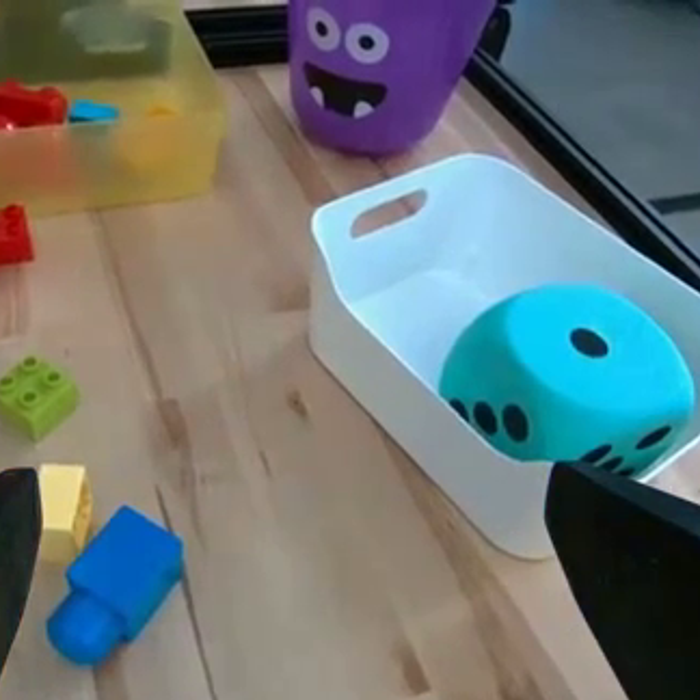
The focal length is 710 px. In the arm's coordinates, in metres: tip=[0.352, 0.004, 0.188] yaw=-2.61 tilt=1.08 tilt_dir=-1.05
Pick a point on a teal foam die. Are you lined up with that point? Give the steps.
Teal foam die: pixel (569, 383)
Spot straight below the gripper: below the image
Offset right in the image ~ 0.122 m
Offset up in the image ~ 0.131 m
Image right, in the arm's axes = (cos(yaw), sin(yaw)) = (cos(-2.61), sin(-2.61)) = (-0.862, -0.507)
Image up, in the arm's axes = (-sin(yaw), cos(yaw)) = (0.507, -0.862)
Move = offset right * image right + offset up * image up = 0.122 * (-0.862, -0.507) + 0.131 * (0.507, -0.862) = (-0.039, -0.175) m
Goal = tip + move = (0.352, 0.004) + (-0.039, -0.175) = (0.313, -0.171) m
Length of the move = sqrt((-0.039)**2 + (-0.175)**2) = 0.179 m
Lined up (within 0.02 m)? 0.179 >= 0.02, so no
